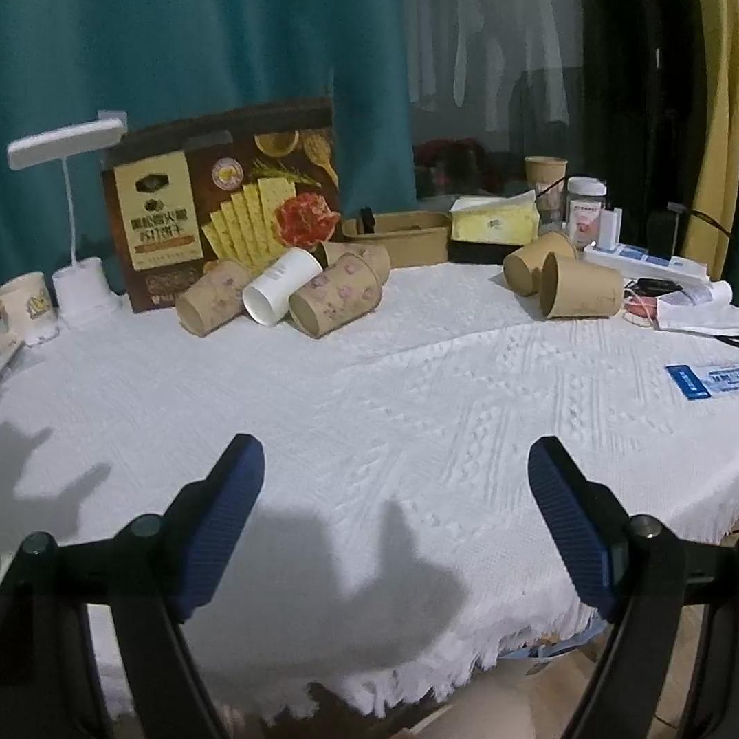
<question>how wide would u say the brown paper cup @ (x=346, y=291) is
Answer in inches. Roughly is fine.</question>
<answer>Approx. 2 in.</answer>
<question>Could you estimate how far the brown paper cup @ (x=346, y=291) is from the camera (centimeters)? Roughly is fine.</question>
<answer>Approx. 44 cm.</answer>
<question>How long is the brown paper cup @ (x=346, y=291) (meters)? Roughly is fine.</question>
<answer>Approx. 0.10 m.</answer>
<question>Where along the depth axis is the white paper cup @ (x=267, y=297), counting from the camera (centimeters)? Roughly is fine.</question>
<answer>Approx. 45 cm.</answer>
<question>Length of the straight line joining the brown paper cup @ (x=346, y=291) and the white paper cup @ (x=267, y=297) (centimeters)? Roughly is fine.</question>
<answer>Approx. 9 cm.</answer>
